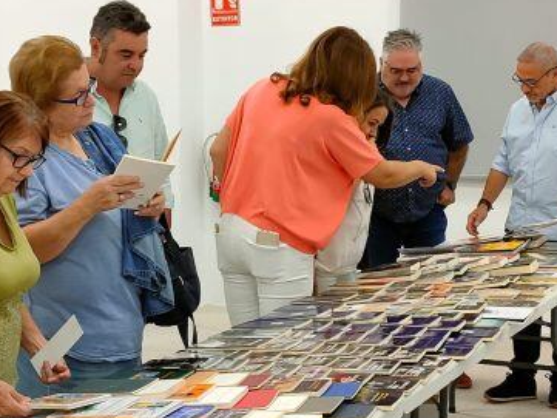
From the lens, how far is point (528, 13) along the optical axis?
607 cm

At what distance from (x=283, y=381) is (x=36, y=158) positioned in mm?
769

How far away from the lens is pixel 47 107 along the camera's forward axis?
2616 mm

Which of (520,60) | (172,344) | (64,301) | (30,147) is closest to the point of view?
(30,147)

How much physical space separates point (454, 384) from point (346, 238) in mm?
1575

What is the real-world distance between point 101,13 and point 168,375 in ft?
5.02

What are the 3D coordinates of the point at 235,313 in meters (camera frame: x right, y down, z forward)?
(-0.14, 0.34, 3.55)

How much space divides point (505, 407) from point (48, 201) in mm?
2745

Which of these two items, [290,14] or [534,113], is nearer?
[534,113]

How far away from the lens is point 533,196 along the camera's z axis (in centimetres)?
473

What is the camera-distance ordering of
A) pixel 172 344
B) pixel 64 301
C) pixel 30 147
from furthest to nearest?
pixel 172 344 → pixel 64 301 → pixel 30 147

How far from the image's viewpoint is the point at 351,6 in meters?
6.45

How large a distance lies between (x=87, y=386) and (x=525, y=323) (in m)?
1.35

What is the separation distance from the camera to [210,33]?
6774 mm

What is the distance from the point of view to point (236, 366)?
2670 millimetres

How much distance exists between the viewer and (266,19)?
21.8ft

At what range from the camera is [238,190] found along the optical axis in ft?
11.3

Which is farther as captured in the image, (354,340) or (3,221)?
(354,340)

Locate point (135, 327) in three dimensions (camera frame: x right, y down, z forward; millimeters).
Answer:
(-374, 310, 2810)

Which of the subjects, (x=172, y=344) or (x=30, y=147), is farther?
(x=172, y=344)

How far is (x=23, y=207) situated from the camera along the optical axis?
265 centimetres

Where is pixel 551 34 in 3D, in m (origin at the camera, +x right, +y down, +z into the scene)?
(1.49, -0.95, 6.05)

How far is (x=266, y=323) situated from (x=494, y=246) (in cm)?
154
